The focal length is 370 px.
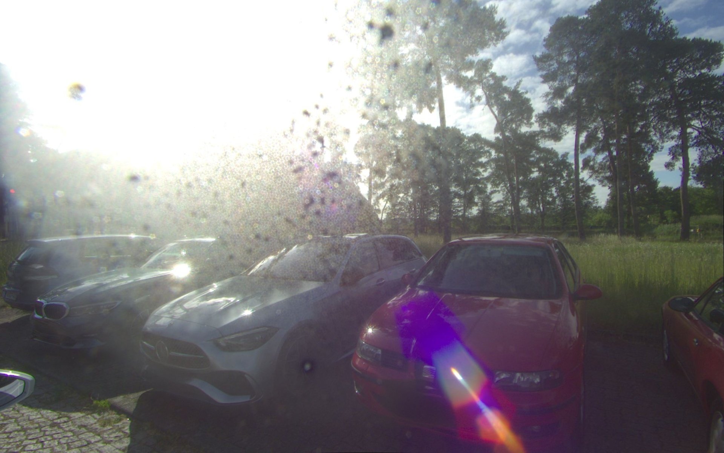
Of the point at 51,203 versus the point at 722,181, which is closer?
the point at 722,181

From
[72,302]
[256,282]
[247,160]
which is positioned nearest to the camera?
[256,282]

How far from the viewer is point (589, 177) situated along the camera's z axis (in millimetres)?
45822

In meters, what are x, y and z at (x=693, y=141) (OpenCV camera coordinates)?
(32.90, -8.80, 36.83)

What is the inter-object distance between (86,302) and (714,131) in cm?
5016

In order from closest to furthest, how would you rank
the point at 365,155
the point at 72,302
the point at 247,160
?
the point at 72,302
the point at 247,160
the point at 365,155

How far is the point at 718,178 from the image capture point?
3532 cm

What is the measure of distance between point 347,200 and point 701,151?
132ft

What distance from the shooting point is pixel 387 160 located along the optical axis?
44.5 feet

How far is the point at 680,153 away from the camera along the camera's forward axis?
3327 centimetres

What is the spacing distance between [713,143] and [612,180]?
42.1 ft

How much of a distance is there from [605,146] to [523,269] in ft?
141

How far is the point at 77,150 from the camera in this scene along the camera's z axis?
21305 millimetres

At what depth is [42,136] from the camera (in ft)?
112

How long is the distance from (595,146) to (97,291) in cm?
5254

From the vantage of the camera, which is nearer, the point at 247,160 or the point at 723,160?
the point at 247,160

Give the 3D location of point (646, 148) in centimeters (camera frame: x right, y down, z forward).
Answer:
(3071, -883, 3994)

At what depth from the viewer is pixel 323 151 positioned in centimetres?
1098

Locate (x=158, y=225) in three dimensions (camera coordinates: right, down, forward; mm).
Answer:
(-30975, -1171, 56167)

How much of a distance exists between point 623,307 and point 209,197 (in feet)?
115

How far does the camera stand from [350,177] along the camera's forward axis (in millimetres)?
14634

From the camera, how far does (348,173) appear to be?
14665mm

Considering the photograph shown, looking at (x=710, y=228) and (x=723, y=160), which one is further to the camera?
(x=710, y=228)
